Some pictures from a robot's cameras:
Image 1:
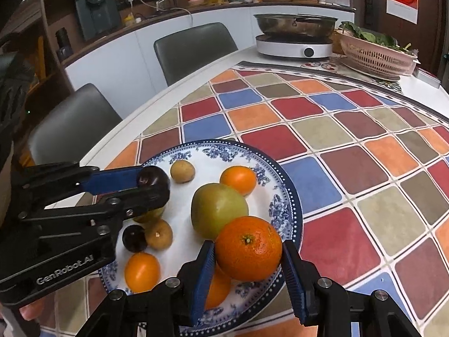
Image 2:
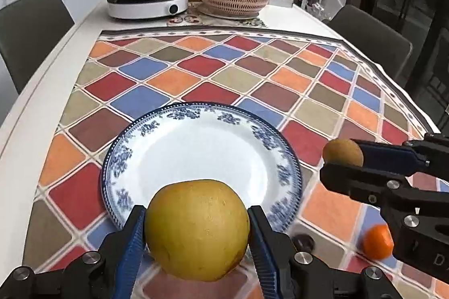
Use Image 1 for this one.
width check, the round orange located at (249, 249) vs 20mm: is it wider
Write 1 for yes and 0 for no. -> 1
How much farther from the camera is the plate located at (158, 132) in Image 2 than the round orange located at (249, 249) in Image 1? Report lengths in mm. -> 200mm
